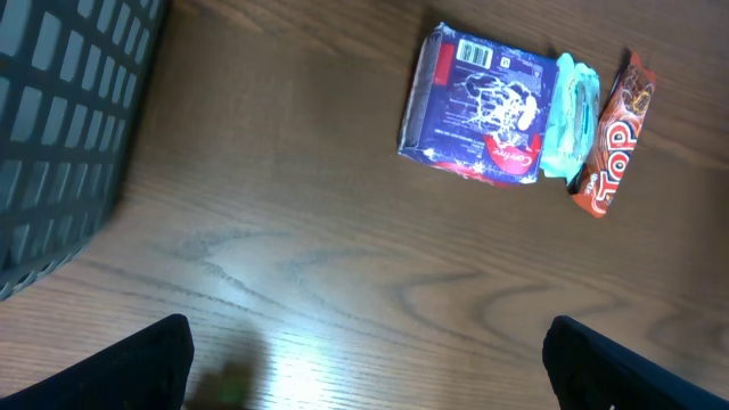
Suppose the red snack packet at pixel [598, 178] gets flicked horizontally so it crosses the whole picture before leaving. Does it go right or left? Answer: left
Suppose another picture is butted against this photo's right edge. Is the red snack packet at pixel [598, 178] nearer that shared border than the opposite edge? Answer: yes
